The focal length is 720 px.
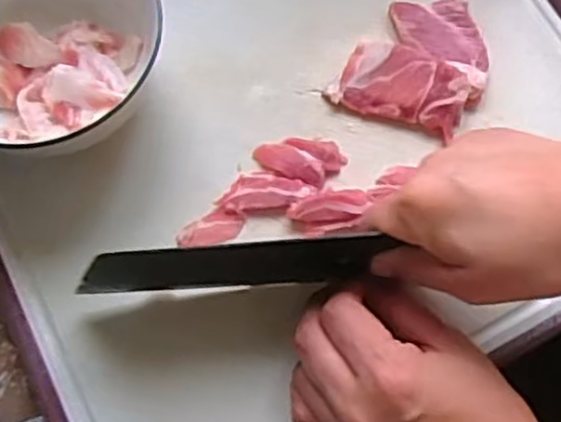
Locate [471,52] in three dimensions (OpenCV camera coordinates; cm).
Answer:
(11.0, -9.1, 41.1)

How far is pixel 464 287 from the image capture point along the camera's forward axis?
0.987 feet

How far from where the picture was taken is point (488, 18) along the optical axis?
428 millimetres

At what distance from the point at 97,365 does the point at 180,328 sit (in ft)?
0.14

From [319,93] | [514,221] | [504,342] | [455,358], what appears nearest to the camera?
[514,221]

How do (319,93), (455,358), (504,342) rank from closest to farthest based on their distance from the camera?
(455,358), (504,342), (319,93)

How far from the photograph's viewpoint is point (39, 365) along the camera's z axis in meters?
0.37

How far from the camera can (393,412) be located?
305 millimetres

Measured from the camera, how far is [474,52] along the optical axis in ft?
1.35

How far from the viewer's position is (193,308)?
1.235 feet

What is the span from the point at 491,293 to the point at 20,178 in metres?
0.25

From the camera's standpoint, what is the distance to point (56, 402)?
14.44 inches

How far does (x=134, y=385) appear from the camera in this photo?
0.37 meters

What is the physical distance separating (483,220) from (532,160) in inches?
1.33

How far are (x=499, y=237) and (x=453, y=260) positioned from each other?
2.2cm

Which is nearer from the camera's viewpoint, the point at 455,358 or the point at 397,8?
the point at 455,358

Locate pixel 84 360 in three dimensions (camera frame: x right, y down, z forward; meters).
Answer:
(-0.098, 0.074, 0.370)

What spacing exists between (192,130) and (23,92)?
91mm

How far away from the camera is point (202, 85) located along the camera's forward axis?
0.41 metres

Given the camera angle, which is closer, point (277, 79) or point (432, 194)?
point (432, 194)

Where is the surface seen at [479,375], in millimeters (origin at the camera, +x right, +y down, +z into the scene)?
(87, 72, 321)

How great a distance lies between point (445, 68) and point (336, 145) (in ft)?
0.24

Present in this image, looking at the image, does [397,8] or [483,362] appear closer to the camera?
[483,362]
